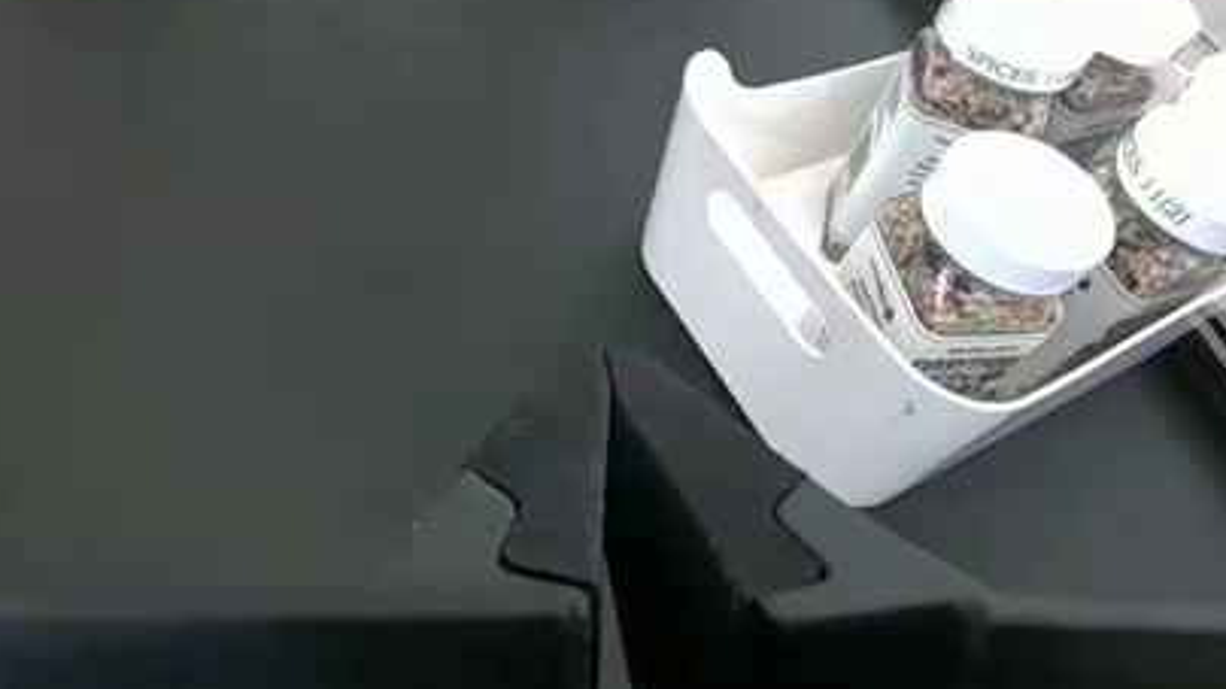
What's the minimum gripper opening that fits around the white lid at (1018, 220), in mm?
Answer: 44 mm
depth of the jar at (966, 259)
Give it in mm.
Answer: 246 mm
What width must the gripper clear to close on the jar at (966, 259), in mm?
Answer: 65 mm
